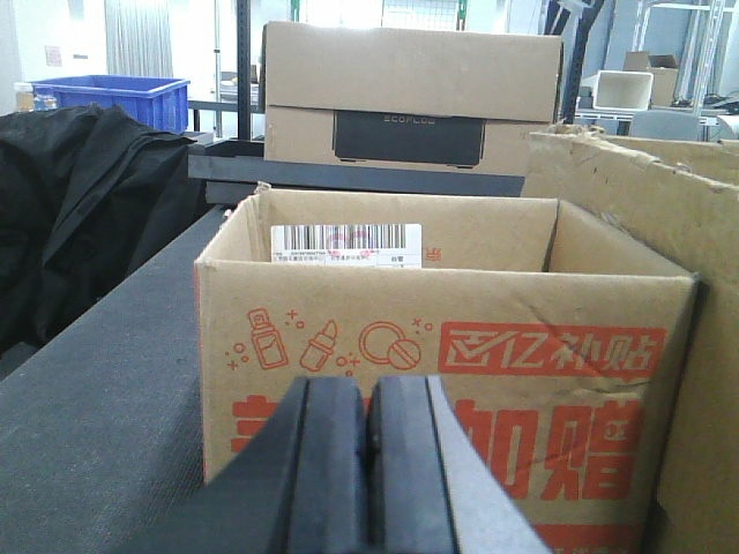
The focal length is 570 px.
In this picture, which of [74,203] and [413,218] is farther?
[74,203]

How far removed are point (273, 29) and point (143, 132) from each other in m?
0.366

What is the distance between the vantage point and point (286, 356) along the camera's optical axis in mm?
222

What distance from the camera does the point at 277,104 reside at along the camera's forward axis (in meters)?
0.885

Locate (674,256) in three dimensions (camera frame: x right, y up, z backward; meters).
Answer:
(0.136, -0.002, -0.246)

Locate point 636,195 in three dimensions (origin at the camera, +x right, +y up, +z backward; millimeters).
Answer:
(136, 28, -279)

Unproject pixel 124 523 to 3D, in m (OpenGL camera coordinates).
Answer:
(-0.116, -0.136, -0.290)

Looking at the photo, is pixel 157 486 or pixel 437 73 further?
pixel 437 73

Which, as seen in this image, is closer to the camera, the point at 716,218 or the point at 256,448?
the point at 256,448

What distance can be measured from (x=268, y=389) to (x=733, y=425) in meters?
0.169

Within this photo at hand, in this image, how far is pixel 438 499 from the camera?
0.237 ft

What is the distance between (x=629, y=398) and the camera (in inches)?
9.08

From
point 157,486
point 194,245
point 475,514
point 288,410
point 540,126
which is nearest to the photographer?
point 475,514

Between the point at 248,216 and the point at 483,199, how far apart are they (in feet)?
0.474

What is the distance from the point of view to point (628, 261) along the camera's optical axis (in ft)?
0.897

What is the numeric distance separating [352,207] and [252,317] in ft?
0.493

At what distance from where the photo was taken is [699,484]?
0.219 metres

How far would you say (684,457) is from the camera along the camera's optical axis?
229mm

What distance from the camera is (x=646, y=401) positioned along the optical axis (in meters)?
0.231

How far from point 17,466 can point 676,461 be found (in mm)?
340

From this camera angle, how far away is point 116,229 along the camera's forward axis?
1001 millimetres

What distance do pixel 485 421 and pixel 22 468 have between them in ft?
0.877

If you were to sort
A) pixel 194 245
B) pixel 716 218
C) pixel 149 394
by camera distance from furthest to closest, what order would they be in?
1. pixel 194 245
2. pixel 149 394
3. pixel 716 218
